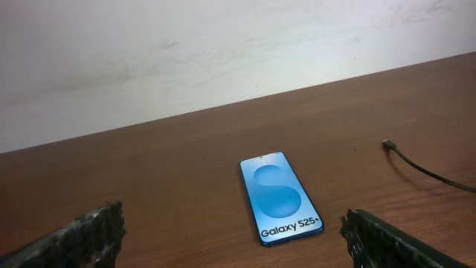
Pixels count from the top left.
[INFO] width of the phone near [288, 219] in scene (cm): 8
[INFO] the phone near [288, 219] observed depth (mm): 285
